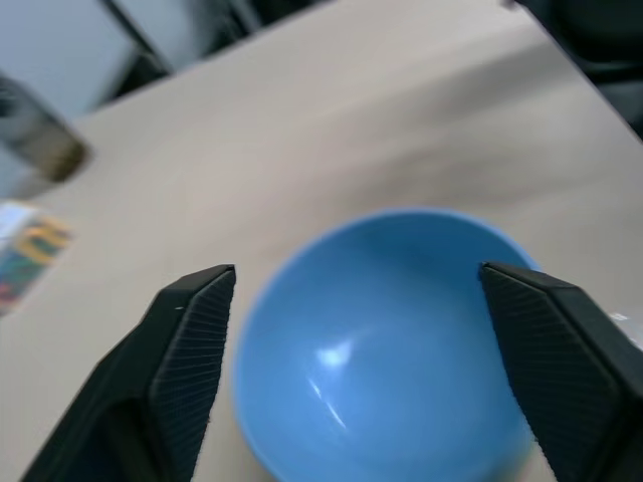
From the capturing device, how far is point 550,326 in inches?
2.81

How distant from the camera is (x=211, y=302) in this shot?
0.277ft

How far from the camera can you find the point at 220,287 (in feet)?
0.30

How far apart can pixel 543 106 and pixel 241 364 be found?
29.1cm

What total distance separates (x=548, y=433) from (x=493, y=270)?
0.123ft

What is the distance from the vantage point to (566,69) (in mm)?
319

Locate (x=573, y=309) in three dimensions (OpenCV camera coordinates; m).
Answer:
(0.044, 0.012, 0.069)

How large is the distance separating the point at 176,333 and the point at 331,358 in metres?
0.17

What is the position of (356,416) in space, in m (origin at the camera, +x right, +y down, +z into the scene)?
(0.018, 0.092, 0.210)

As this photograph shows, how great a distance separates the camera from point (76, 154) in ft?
2.10

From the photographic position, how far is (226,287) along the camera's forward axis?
0.315 ft

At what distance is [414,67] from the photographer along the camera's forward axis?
0.40m

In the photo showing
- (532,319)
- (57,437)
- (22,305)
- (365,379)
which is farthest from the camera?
(22,305)

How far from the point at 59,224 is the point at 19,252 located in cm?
5.8

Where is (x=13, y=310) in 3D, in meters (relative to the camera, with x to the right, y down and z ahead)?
(-0.375, 0.083, 0.476)

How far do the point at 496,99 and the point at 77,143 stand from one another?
0.63m

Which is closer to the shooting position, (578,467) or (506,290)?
(578,467)

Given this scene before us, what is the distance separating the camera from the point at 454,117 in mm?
337

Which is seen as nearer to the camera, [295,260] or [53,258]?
[295,260]

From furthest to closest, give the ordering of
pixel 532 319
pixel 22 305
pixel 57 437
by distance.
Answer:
1. pixel 22 305
2. pixel 532 319
3. pixel 57 437

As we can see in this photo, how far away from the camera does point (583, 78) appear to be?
1.009ft

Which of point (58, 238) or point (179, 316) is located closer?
point (179, 316)

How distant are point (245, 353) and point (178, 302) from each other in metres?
0.13
